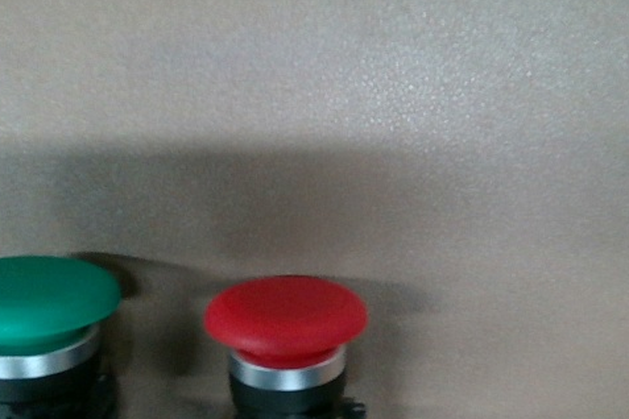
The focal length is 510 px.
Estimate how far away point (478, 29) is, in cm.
12.4
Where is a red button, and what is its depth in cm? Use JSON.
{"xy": [288, 322], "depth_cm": 12.1}
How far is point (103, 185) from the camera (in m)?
0.132
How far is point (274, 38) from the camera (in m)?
0.124
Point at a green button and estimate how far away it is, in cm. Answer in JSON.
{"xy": [27, 305], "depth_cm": 11.5}
